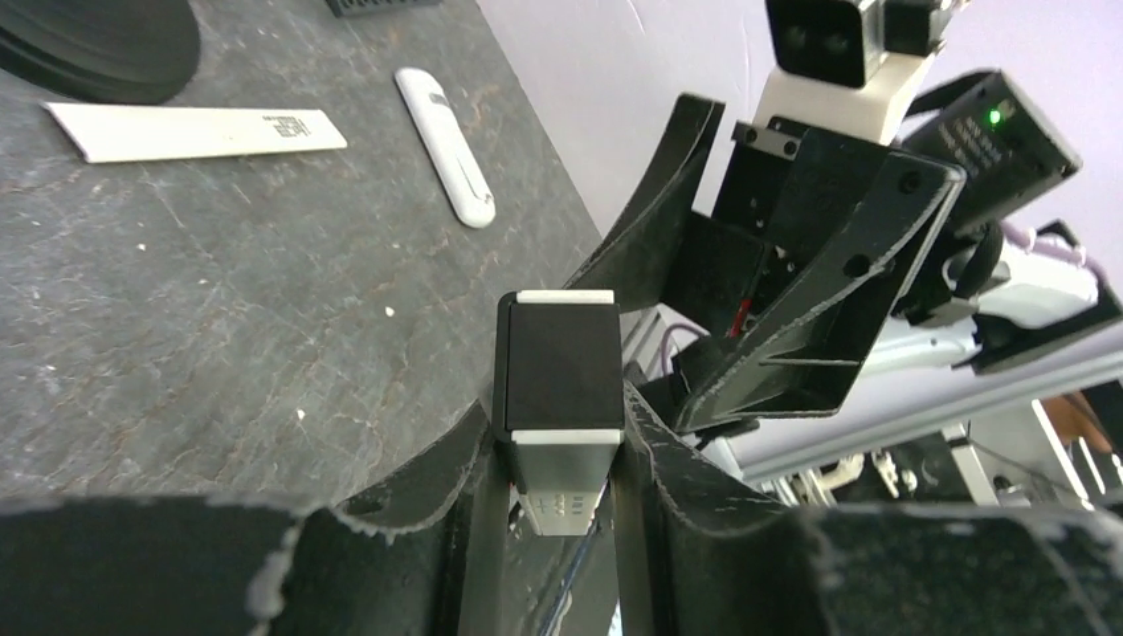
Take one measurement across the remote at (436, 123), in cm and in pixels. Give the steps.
True span: about 14.6 cm
Opposite edges: (410, 67), (484, 226)
Span in pixels = sqrt((484 - 410)^2 + (226 - 67)^2) = 175 px
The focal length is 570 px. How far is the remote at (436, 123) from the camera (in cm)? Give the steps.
Distance = focal length * true span / span in pixels = 570 * 14.6 / 175 = 47.6 cm
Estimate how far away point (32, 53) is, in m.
0.219
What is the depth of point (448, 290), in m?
0.415
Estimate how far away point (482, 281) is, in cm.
46.2
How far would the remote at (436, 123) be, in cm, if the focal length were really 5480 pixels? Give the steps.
Distance = focal length * true span / span in pixels = 5480 * 14.6 / 175 = 457.2 cm
